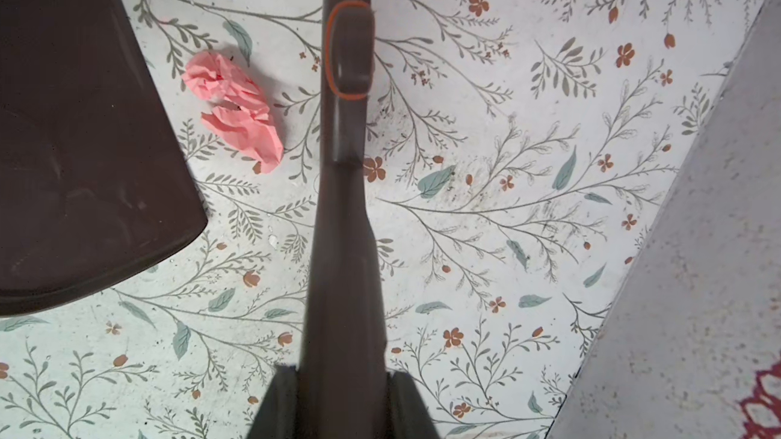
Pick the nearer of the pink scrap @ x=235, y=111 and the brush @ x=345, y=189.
Looks like the brush.
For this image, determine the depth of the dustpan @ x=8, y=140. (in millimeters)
I'd say 223 mm.
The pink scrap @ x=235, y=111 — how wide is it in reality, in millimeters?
The pink scrap @ x=235, y=111: about 41 mm.
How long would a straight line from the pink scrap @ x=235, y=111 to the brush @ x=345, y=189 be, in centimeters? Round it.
Roughly 15 cm.
